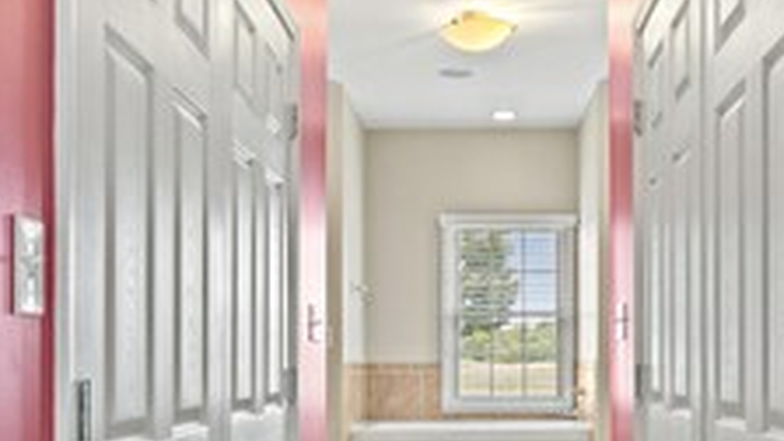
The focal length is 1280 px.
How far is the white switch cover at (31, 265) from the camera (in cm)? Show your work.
Endpoints: (27, 214), (29, 318)
Actual size ≈ 11.7 cm
Size in the image = √((29 - 27)² + (318 - 214)²) = 104 px
Depth = focal length × actual size / size in the image = 1280 × 11.7 / 104 = 144.0 cm
